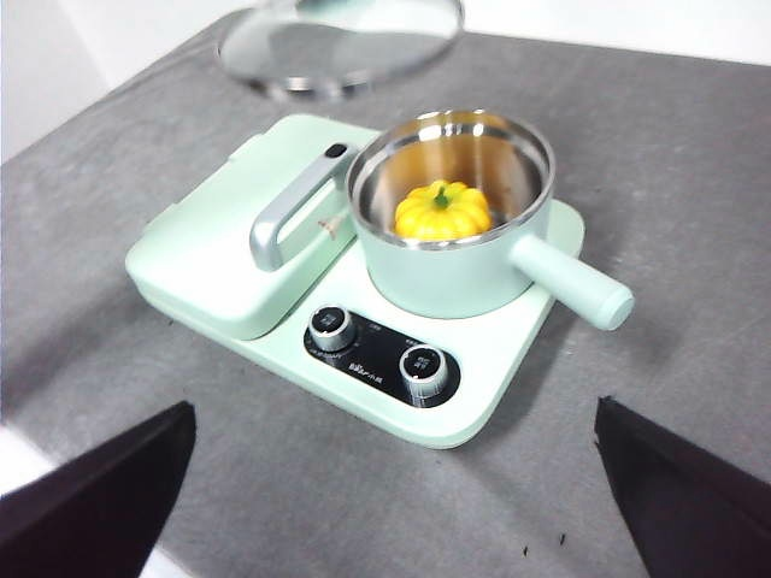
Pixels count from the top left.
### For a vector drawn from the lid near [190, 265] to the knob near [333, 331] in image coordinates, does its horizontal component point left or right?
right

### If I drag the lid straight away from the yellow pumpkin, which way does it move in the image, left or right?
left

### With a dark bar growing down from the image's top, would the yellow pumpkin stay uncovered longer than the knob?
no

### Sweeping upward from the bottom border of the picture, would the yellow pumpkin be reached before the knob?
no

